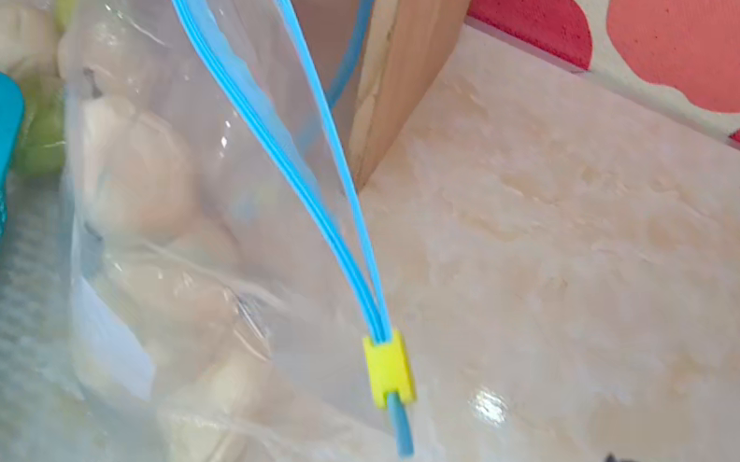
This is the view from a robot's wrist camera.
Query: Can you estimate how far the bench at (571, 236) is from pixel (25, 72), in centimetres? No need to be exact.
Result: 45 cm
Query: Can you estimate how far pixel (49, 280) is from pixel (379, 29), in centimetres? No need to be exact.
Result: 29 cm
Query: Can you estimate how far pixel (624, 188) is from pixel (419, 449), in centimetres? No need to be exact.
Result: 29 cm
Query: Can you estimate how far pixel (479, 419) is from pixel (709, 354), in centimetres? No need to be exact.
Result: 20 cm
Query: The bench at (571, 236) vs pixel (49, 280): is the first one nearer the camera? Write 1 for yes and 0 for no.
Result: 0
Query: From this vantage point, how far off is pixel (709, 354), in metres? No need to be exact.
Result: 0.51 m
